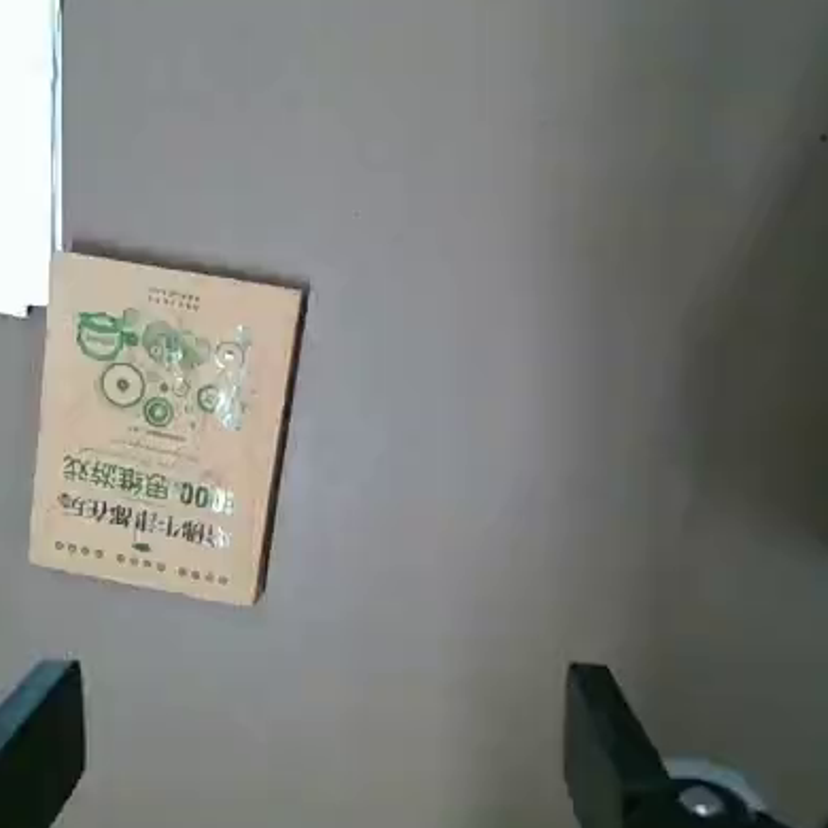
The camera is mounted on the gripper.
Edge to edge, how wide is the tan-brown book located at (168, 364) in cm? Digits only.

17.3

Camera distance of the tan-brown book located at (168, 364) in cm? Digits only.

56.7

